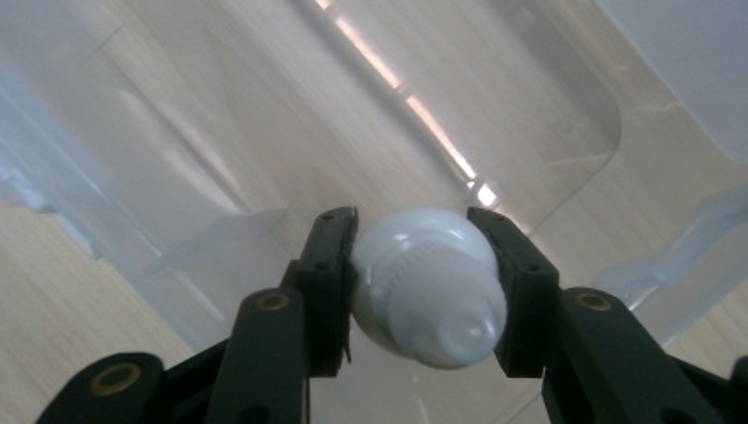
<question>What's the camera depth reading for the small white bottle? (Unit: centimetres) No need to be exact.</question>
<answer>Approximately 7 cm</answer>
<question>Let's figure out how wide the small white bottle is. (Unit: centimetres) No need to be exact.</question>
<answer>Approximately 3 cm</answer>
